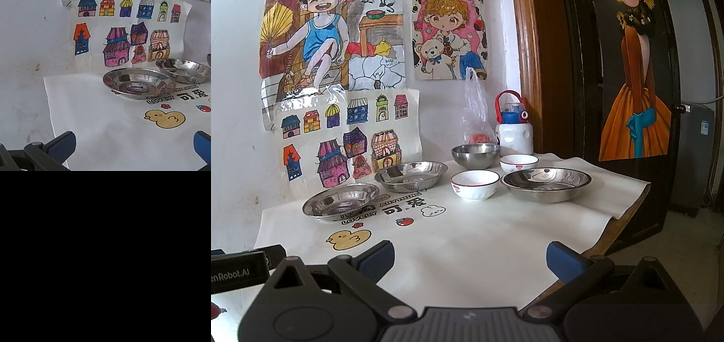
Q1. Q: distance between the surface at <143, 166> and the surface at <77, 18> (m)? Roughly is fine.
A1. 0.37 metres

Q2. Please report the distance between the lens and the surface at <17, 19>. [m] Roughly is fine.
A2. 0.39 metres

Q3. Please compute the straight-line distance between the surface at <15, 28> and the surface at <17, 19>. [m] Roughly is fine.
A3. 0.02 metres

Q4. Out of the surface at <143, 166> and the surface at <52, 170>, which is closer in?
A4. The surface at <52, 170>

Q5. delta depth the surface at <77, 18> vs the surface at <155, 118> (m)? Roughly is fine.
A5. 0.14 metres

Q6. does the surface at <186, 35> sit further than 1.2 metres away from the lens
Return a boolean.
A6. False

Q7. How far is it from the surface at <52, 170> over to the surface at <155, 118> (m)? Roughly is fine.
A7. 0.26 metres

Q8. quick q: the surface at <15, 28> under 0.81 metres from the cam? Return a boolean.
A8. True

